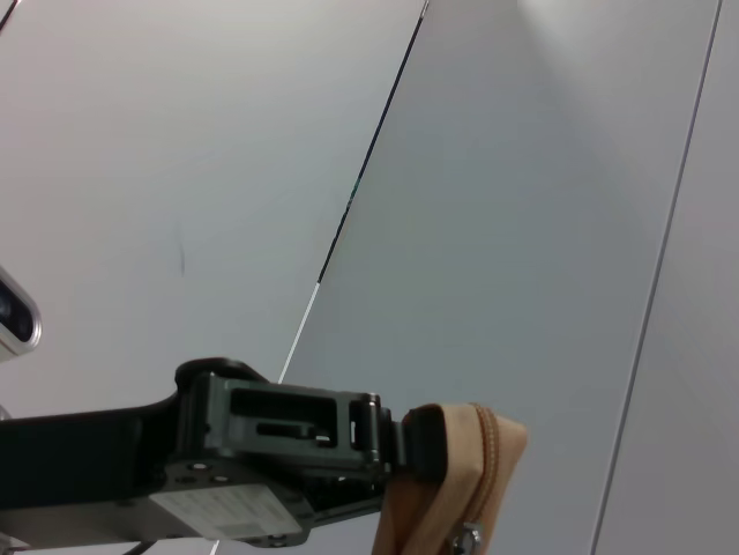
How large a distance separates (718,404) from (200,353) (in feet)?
1.710

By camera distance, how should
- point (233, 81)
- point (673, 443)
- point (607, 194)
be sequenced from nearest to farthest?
point (673, 443), point (607, 194), point (233, 81)

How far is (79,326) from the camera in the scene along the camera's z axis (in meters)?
0.702

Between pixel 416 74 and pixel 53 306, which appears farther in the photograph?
pixel 416 74

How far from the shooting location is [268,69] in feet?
2.672

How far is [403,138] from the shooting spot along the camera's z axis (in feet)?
2.794

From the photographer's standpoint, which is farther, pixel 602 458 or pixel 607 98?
pixel 607 98

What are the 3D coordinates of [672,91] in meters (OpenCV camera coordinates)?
(0.264, -0.168, 0.632)

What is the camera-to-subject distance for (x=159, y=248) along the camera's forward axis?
74.6cm

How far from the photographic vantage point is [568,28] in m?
0.755

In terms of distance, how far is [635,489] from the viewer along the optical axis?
0.503 meters

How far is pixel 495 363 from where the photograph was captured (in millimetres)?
626

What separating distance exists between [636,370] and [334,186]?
0.454 meters

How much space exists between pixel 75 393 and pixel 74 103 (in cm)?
28.6

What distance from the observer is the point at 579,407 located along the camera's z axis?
21.93 inches

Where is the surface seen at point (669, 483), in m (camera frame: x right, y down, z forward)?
(0.203, 0.142, 0.491)

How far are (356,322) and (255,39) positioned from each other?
13.49 inches

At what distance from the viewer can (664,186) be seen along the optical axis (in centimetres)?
59.4

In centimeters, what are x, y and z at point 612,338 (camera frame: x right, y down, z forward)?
(18.9, 4.7, 56.4)

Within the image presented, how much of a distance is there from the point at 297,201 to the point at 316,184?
0.116ft

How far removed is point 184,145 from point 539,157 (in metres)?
0.375

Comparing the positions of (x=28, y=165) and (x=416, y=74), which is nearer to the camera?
(x=28, y=165)

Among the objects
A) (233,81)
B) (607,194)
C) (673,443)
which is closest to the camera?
(673,443)
